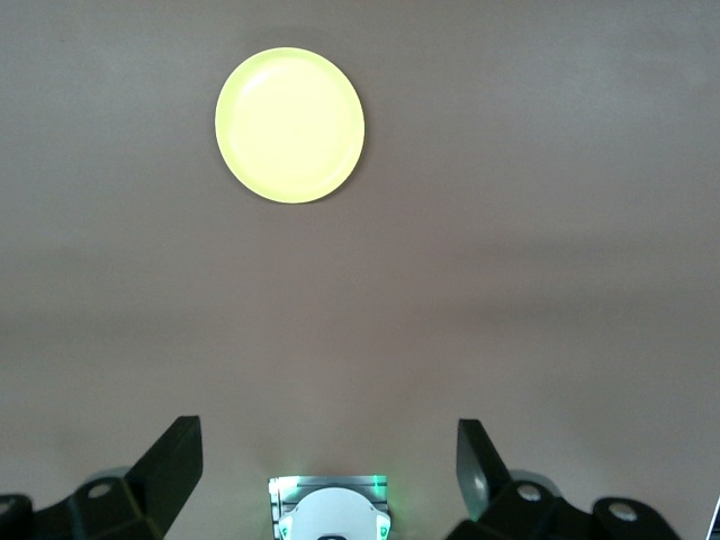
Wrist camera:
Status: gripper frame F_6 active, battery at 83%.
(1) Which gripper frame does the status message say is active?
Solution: F_6
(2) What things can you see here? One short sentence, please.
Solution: A round yellow plate on a plain greyish-brown surface, with black gripper fingers and a white device with greenish lights at the bottom edge.
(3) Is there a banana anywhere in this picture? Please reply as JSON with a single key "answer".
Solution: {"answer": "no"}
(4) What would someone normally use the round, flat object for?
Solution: Serving or holding food
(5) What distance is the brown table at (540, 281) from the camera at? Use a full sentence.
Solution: The camera sees the brown table at (540, 281) at a depth of 62.3 cm.
